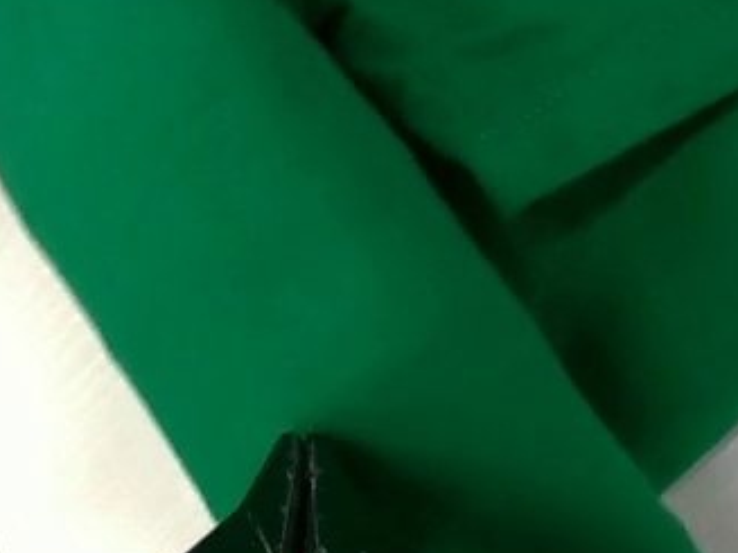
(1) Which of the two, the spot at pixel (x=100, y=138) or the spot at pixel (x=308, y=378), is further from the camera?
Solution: The spot at pixel (x=100, y=138) is more distant.
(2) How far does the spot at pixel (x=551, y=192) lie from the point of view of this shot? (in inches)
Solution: It's about 6.7 inches away.
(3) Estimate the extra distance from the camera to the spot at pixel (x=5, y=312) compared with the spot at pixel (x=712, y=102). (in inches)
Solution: Looks like 2.8 inches.
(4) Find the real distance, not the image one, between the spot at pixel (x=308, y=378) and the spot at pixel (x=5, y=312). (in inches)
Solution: Estimated: 4.8 inches.
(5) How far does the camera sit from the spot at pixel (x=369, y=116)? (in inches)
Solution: Depth: 6.2 inches.
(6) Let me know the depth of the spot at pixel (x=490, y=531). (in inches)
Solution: About 5.6 inches from the camera.
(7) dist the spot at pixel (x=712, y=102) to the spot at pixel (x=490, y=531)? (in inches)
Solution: Straight line: 3.3 inches.
